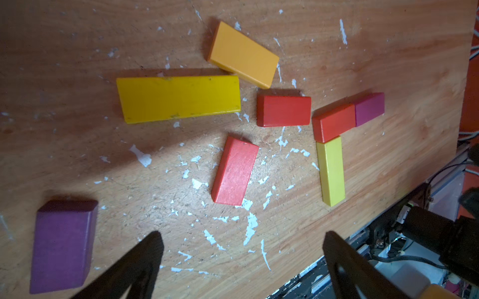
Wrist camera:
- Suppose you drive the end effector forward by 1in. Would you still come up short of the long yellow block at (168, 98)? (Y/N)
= Y.
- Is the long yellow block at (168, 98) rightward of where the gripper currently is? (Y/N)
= N.
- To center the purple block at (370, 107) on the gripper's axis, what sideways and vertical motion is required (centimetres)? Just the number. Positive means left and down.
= -17.0, -2.9
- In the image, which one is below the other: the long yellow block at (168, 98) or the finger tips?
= The finger tips.
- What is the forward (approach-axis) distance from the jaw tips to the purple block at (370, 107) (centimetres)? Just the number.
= 15.8
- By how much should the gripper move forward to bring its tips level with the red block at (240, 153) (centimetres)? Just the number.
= 7.7
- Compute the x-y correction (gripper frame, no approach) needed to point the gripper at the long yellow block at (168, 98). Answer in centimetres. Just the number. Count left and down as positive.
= 5.6, -6.0
